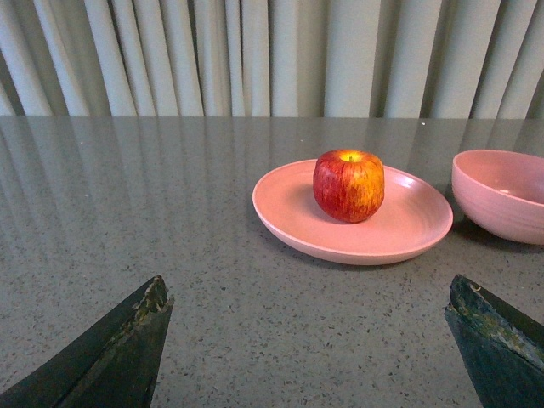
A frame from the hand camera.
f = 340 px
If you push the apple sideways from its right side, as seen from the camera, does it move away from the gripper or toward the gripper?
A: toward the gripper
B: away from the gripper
A
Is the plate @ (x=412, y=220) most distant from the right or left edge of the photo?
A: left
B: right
A
